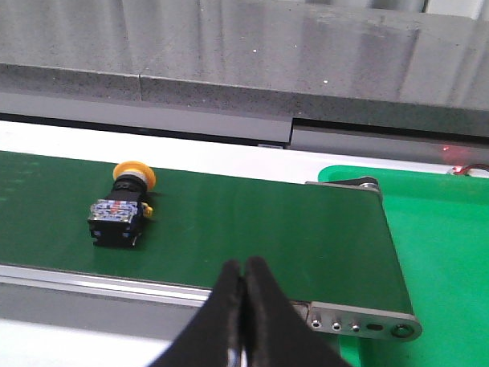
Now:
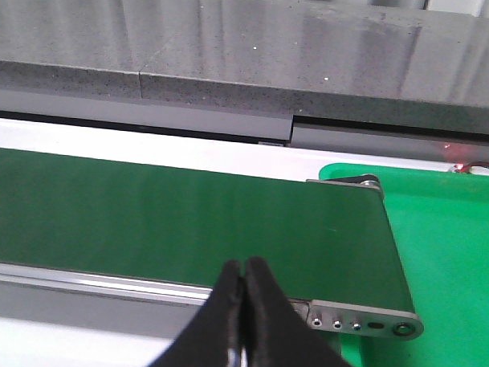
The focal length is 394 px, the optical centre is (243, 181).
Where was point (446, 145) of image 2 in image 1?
[445, 148]
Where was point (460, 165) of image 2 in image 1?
[459, 168]
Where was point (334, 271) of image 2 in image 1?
[333, 273]
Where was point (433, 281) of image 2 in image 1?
[432, 283]
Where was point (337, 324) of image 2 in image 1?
[336, 325]
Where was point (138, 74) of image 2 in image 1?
[138, 77]
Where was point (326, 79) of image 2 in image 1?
[325, 81]
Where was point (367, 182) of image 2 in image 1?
[366, 185]
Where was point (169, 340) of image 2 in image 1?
[169, 341]
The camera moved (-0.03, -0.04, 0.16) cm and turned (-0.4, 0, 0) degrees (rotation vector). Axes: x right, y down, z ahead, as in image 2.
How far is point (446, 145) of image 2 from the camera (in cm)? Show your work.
Match in image 1: (445, 148)
Lens distortion: small
Corrected for the turn = (445, 148) rotated by (0.4, 0, 0) degrees = (445, 145)
Shift in x = 445 - 446 = -1 px, too small to triangulate
Depth ≈ 57.5 cm
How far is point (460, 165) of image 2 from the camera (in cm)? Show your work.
Match in image 1: (459, 168)
Lens distortion: small
Corrected for the turn = (459, 168) rotated by (0.4, 0, 0) degrees = (459, 165)
Shift in x = 459 - 460 = -1 px, too small to triangulate
Depth ≈ 57.7 cm
